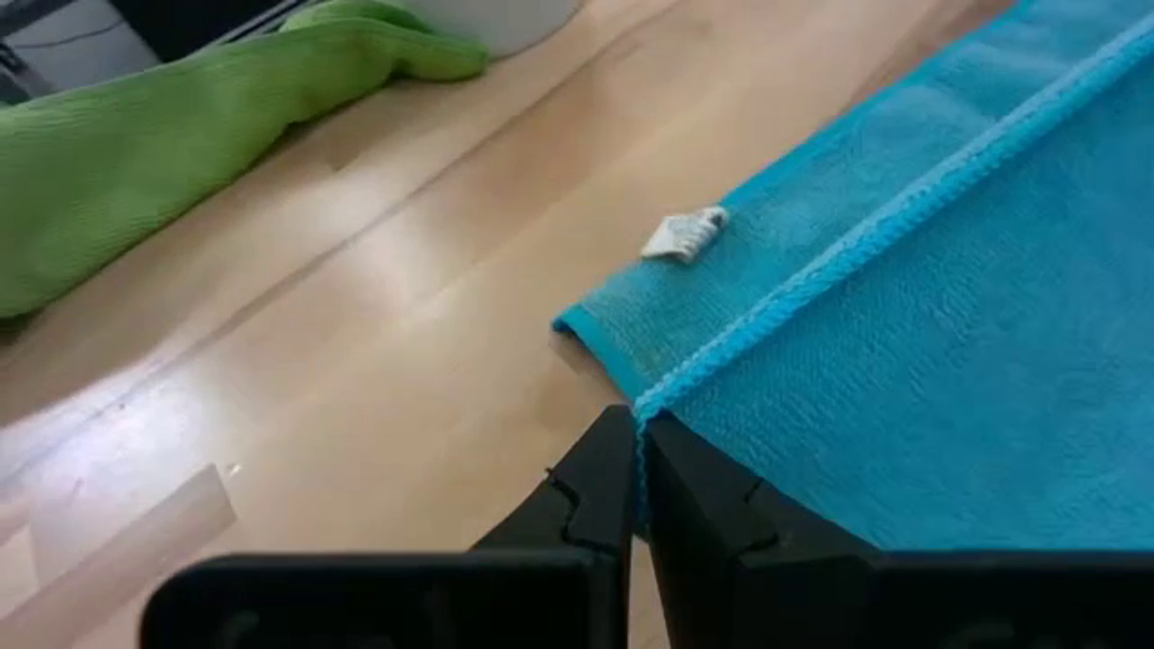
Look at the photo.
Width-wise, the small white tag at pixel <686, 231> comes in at 23 mm.
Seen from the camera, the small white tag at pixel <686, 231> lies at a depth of 172 mm.
